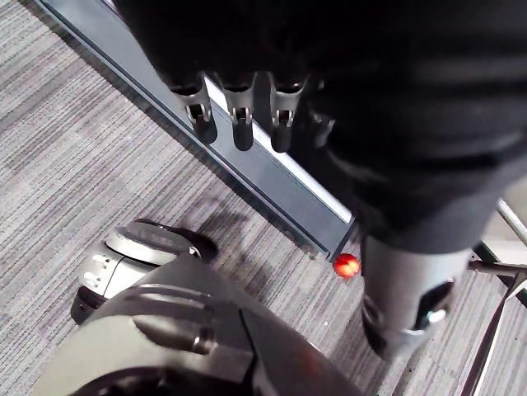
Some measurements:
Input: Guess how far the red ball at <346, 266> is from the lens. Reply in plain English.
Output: Depth: 591 mm.
